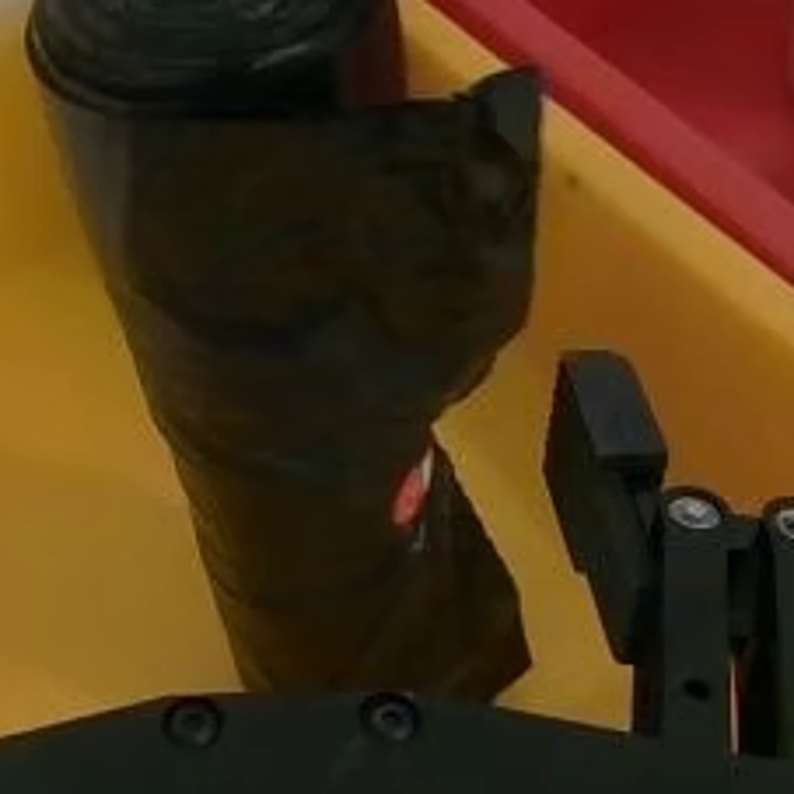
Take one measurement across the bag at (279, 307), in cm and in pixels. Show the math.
Real span ≈ 5.5 cm
Endpoints: (135, 355), (533, 223)
Apparent span = √((533 - 135)² + (355 - 223)²) = 419 px
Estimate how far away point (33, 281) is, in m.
0.38
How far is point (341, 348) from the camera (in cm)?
16.6
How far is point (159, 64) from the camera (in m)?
0.15
